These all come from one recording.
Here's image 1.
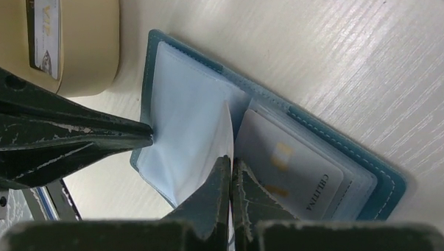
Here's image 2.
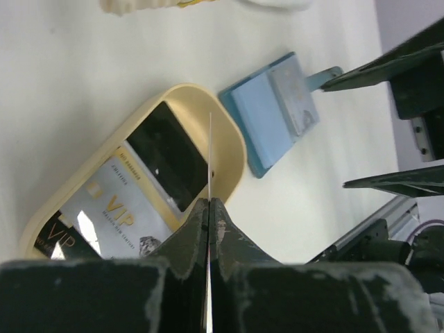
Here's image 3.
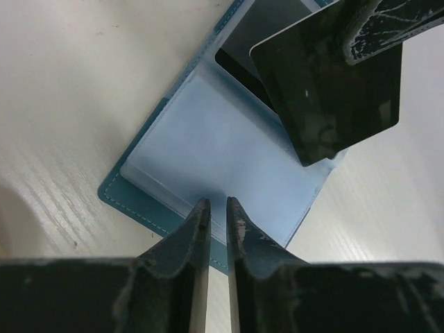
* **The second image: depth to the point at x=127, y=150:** 23.2 cm
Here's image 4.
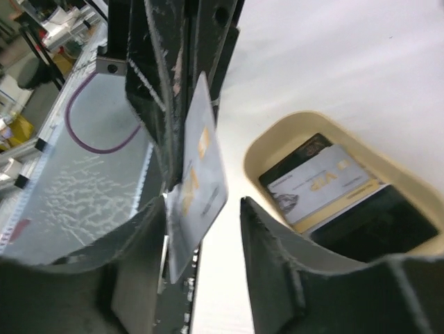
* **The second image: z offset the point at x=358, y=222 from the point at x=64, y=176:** 29.6 cm
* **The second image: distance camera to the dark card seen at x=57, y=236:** 19.6 cm
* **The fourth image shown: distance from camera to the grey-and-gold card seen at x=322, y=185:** 30.4 cm
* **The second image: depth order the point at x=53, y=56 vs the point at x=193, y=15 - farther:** the point at x=193, y=15
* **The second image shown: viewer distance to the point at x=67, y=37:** 21.6 cm
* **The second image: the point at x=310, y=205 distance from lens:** 41.4 cm
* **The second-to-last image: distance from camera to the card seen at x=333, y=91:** 12.7 cm
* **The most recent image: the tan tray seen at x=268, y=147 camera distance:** 34.5 cm
